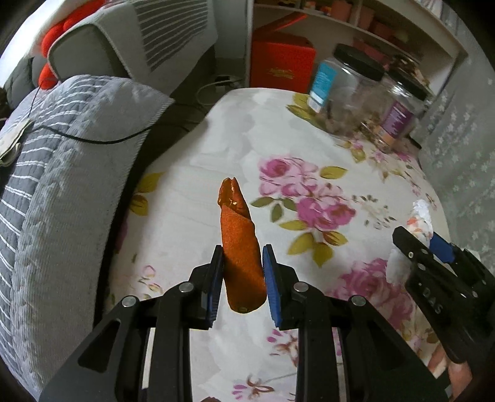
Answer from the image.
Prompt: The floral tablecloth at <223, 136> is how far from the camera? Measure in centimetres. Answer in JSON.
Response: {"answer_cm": 30.2}

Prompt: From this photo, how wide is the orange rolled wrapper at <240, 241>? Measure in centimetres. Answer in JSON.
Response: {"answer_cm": 2.2}

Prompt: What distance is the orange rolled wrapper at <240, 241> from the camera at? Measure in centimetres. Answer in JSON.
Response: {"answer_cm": 11.0}

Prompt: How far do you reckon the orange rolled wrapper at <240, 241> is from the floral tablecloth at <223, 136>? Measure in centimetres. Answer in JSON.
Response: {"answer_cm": 23.7}

